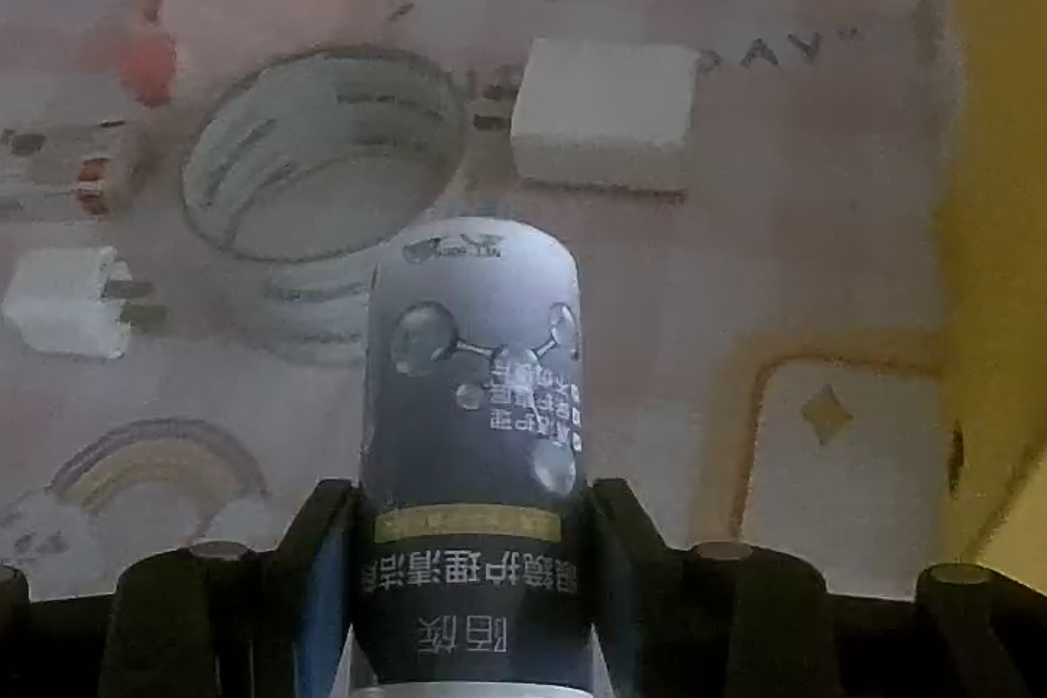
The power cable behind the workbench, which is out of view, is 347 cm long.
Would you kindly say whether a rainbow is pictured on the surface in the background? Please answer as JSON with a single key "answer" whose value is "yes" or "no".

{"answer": "yes"}

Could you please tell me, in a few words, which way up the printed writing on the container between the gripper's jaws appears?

Upside down

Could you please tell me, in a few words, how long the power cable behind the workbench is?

347 cm

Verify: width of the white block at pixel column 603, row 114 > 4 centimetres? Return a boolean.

true

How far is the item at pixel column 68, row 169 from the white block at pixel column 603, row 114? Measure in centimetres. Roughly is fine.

around 17 centimetres

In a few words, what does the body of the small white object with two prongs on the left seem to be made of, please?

White plastic

